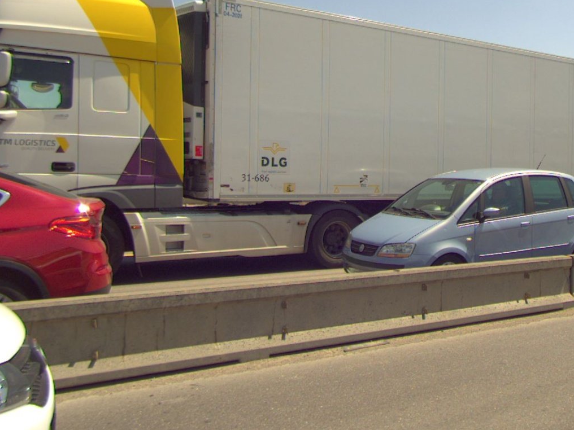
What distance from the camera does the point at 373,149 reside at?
930 centimetres

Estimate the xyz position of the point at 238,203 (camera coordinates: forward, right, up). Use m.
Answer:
(9.22, -0.77, 0.18)

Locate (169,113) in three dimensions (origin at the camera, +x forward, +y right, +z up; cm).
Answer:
(796, -162, 137)

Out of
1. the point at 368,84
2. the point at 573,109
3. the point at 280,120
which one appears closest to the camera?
the point at 280,120

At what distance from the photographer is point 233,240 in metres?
8.45

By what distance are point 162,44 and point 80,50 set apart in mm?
1036

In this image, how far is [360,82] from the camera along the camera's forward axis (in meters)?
9.09

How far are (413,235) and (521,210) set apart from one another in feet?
5.59

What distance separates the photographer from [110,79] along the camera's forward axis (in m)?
7.67

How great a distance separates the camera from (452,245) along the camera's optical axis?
6.49 metres

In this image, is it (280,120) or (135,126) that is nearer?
(135,126)

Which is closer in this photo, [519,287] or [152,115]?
[519,287]

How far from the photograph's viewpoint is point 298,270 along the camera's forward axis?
8.72 meters

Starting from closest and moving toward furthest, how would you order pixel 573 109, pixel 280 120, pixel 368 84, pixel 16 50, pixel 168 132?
pixel 16 50 < pixel 168 132 < pixel 280 120 < pixel 368 84 < pixel 573 109

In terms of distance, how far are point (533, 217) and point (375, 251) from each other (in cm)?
226

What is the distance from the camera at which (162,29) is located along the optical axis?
25.8 feet

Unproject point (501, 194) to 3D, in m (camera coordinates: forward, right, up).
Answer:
(7.36, 2.96, 0.26)

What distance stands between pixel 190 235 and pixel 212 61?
248 cm

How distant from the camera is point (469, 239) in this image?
21.7 feet

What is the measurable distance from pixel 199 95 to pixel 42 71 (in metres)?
2.88

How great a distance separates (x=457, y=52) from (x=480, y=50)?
0.57 m

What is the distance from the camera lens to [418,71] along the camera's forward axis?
958 cm

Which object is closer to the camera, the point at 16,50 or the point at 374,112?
the point at 16,50
